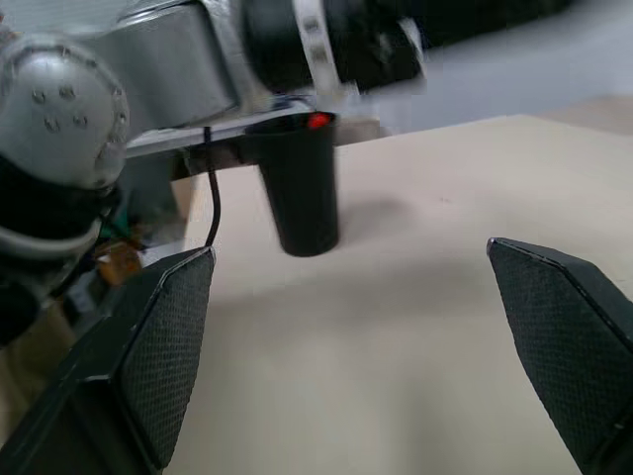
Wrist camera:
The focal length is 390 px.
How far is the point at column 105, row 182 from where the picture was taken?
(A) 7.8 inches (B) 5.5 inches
A

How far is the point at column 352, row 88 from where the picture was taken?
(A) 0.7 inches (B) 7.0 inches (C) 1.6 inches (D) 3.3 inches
B

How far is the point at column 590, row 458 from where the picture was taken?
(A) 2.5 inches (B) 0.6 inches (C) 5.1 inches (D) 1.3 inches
A

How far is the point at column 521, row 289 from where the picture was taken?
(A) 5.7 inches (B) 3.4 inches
B

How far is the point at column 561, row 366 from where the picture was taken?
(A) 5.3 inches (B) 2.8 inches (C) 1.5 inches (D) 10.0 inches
B

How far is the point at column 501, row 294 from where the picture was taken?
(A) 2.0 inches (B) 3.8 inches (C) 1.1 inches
B

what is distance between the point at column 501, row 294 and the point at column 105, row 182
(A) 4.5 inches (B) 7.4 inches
B

